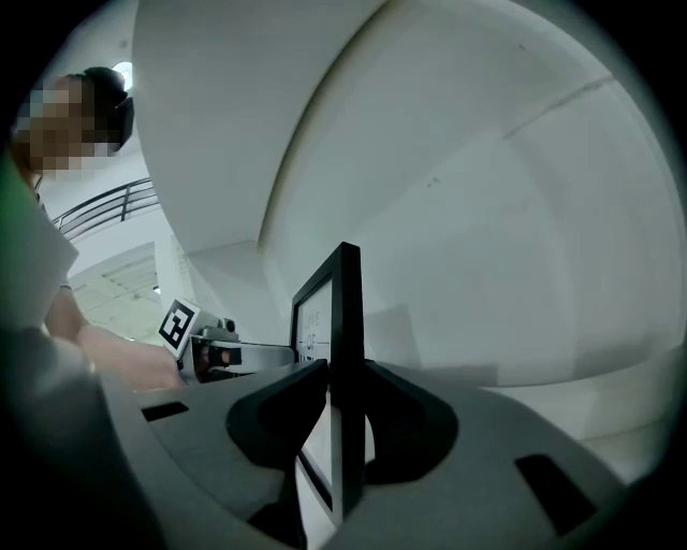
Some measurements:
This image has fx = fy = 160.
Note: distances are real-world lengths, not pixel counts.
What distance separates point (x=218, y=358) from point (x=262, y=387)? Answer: Roughly 0.144 m in a straight line.
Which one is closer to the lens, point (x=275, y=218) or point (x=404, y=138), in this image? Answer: Point (x=404, y=138).
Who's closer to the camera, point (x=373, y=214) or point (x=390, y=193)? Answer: The closer one is point (x=390, y=193).
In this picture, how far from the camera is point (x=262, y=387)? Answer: 0.061 m, roughly.
